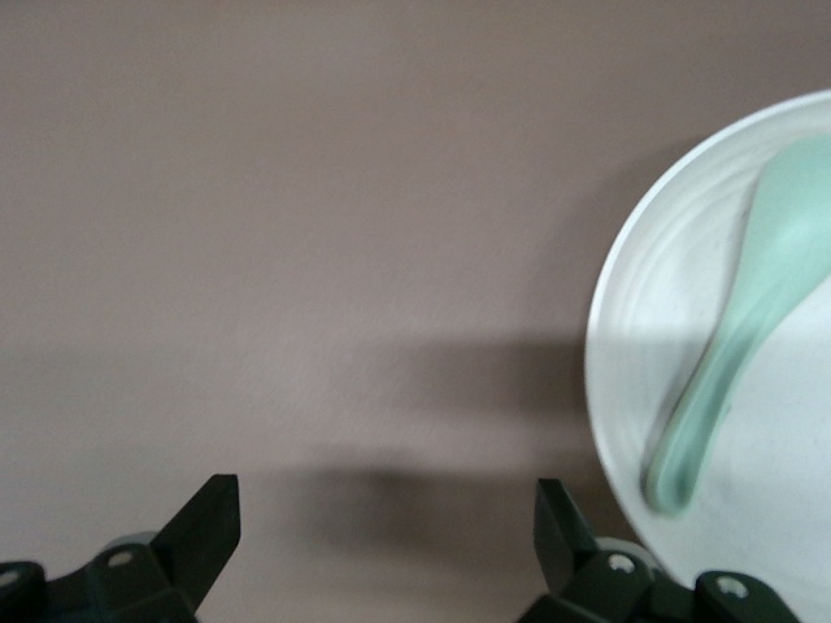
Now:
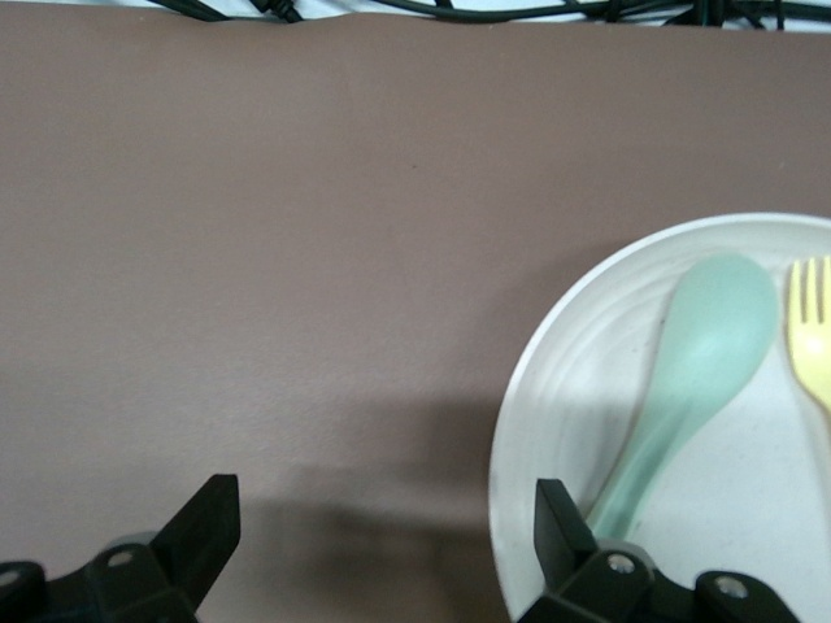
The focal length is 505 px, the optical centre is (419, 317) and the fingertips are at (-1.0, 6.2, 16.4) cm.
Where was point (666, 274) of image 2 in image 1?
[749, 164]
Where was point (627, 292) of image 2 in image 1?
[708, 187]
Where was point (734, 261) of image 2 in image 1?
[822, 143]
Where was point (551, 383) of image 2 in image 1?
[634, 283]
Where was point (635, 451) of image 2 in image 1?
[716, 353]
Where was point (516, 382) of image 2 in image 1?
[603, 283]
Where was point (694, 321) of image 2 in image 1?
[780, 209]
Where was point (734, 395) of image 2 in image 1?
[824, 277]
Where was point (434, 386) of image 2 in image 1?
[515, 300]
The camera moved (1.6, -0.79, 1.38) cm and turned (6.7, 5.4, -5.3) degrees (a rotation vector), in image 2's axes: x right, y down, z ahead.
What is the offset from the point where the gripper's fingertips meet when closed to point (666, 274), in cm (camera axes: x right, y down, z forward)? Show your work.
In image 1: (749, 164)
Lens distortion: small, but the point shifts too little to triangulate reliably
Depth ≈ 19.6 cm
Right of the camera = (x - centre x) × depth / focal length = (666 - 419) × 19.6 / 505 = 9.6 cm
Down from the camera = (y - centre y) × depth / focal length = (274 - 317) × 19.6 / 505 = -1.7 cm
Offset = (right, down, depth) - fingertips = (9.6, -1.7, 19.6) - (-1.0, 6.2, 16.4) = (10.6, -7.9, 3.2) cm
Between the fingers? no
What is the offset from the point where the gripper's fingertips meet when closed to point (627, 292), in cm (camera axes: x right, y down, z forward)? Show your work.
In image 1: (708, 187)
Lens distortion: small, but the point shifts too little to triangulate reliably
Depth ≈ 19.6 cm
Right of the camera = (x - centre x) × depth / focal length = (627 - 419) × 19.6 / 505 = 8.1 cm
Down from the camera = (y - centre y) × depth / focal length = (292 - 317) × 19.6 / 505 = -1.0 cm
Offset = (right, down, depth) - fingertips = (8.1, -1.0, 19.6) - (-1.0, 6.2, 16.4) = (9.1, -7.2, 3.2) cm
Between the fingers? no
